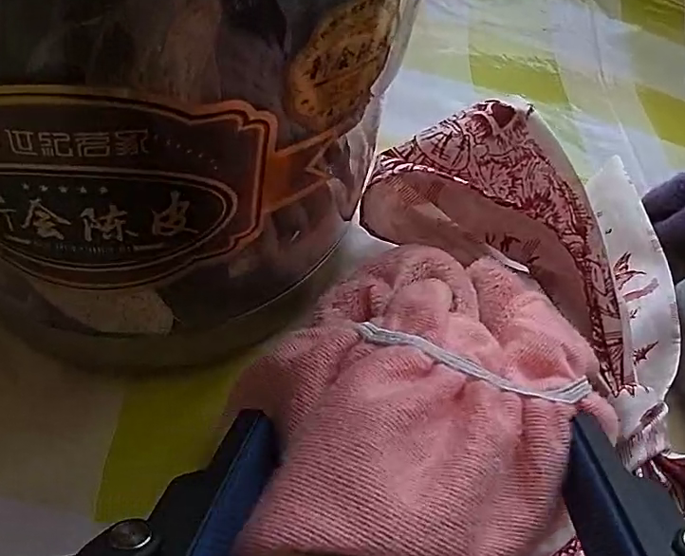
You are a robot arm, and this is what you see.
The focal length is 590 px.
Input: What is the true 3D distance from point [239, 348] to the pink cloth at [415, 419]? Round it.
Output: approximately 3 inches
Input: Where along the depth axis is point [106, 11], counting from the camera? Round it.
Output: approximately 3 inches
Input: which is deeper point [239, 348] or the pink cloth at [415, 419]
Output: point [239, 348]
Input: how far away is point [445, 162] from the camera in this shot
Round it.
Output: approximately 7 inches
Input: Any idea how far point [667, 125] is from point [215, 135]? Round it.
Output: approximately 12 inches
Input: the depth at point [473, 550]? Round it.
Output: approximately 3 inches
